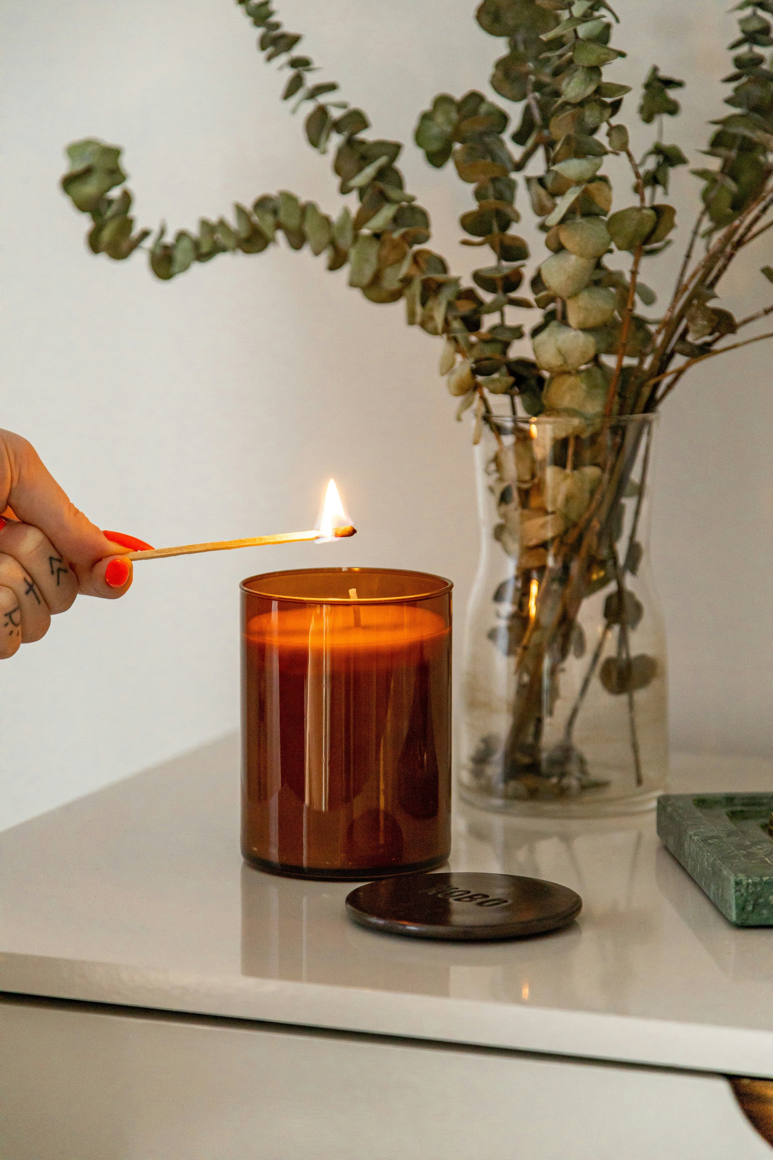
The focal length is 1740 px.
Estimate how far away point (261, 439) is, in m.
1.052
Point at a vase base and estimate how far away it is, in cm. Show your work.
Position in the image: (563, 805)
Edges: (459, 796), (654, 805)
Size in pixels = √((654 − 459)² + (805 − 796)²) = 195 px
Real size ≈ 9.1 cm
Distance from the camera = focal length × real size ÷ size in pixels = 1740 × 9.1 ÷ 195 = 81.2 cm
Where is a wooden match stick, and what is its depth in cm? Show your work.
Position in the image: (238, 543)
Edges: (124, 557), (356, 529)
Size in pixels = √((356 − 124)² + (557 − 529)²) = 234 px
Real size ≈ 9.1 cm
Distance from the camera = focal length × real size ÷ size in pixels = 1740 × 9.1 ÷ 234 = 67.7 cm
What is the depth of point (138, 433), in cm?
108.0
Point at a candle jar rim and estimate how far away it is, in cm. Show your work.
Position in the image: (348, 600)
Edges: (239, 586), (452, 586)
Size in pixels = 452 − 239 = 213 px
Real size ≈ 9.1 cm
Distance from the camera = focal length × real size ÷ size in pixels = 1740 × 9.1 ÷ 213 = 74.3 cm
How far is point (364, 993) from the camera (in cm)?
60.8
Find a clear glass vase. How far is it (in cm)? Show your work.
Position in the image: (565, 621)
Edges: (561, 816), (565, 415)
Size in pixels = √((565 − 561)² + (816 − 415)²) = 401 px
Real size ≈ 18.8 cm
Distance from the camera = focal length × real size ÷ size in pixels = 1740 × 18.8 ÷ 401 = 81.6 cm
